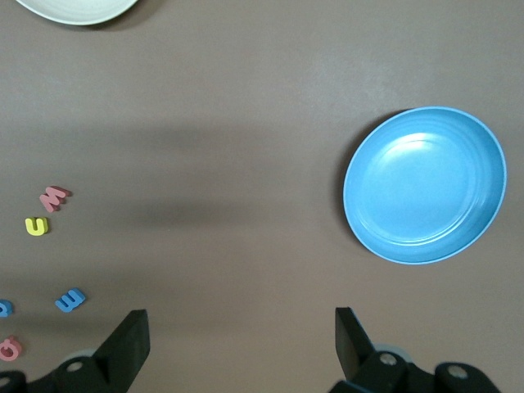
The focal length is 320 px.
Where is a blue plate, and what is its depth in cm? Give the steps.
Pixel: (424, 184)
Edges: (364, 245), (484, 125)
Apparent span = √((484 - 364)² + (245 - 125)²) = 170 px
Actual span ≈ 19.6 cm
Depth = focal length · actual span / apparent span = 320 · 19.6 / 170 = 36.9 cm
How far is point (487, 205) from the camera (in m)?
0.394
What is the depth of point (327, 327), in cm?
46.2
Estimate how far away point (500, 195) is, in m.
0.382
